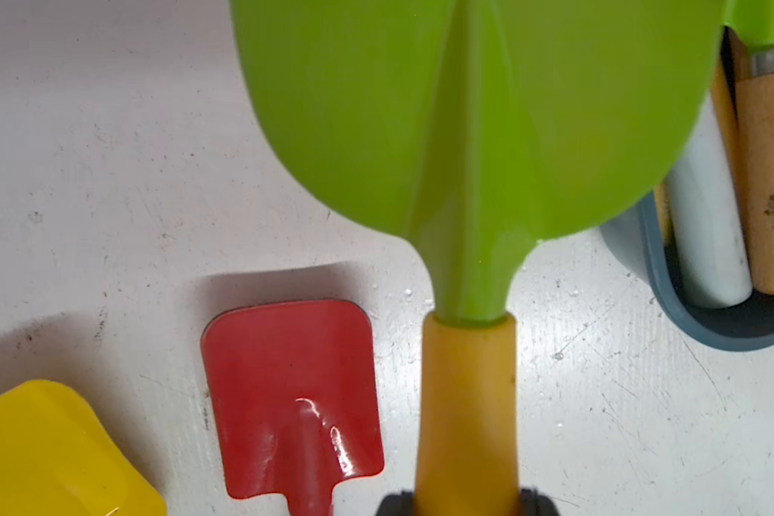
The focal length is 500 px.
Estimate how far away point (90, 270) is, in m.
0.19
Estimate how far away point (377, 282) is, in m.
0.22
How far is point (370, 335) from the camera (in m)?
0.21
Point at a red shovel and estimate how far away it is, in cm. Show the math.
Location: (286, 353)
Edge pixels: (227, 491), (383, 462)
Size in pixels = sqrt((383 - 227)^2 + (491 - 462)^2) = 159 px
Real size: about 6.8 cm
Distance from the camera = focal length * real size / size in pixels = 500 * 6.8 / 159 = 21.4 cm
